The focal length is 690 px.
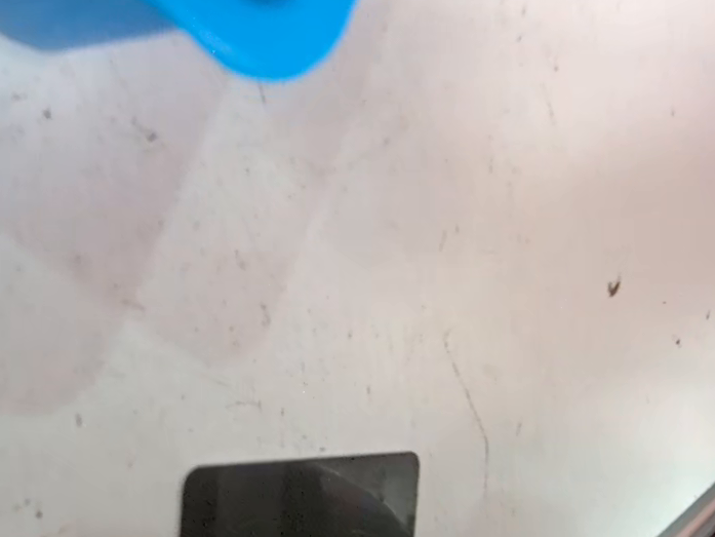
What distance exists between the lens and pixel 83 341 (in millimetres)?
82

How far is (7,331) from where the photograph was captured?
0.07 metres

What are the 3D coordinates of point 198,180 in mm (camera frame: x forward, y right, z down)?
(96, -23, -11)

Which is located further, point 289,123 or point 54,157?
point 289,123

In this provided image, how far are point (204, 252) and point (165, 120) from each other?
1.7 centimetres

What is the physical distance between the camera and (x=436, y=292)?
0.444 ft

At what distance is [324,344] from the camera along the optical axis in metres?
0.11

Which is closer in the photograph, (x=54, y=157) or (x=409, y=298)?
(x=54, y=157)

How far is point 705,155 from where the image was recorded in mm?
240

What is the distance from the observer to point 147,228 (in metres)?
0.09

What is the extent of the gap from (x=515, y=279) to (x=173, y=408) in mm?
89

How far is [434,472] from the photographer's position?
13.5 centimetres

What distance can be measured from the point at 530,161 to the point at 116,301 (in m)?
0.10

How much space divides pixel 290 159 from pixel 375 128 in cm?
2.1

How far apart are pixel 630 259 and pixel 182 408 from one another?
0.15 m

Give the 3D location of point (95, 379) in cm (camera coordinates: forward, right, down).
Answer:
(8.3, -3.3, 1.3)

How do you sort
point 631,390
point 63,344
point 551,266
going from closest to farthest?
point 63,344, point 551,266, point 631,390

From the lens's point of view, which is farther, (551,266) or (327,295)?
(551,266)

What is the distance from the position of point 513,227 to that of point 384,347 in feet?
0.15

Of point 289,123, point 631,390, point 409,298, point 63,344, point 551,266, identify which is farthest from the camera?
point 631,390

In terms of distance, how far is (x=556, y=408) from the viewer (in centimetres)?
16.9

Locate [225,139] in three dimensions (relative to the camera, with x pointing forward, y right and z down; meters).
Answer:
(0.100, -0.019, -0.017)

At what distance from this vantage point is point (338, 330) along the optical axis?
0.379 ft
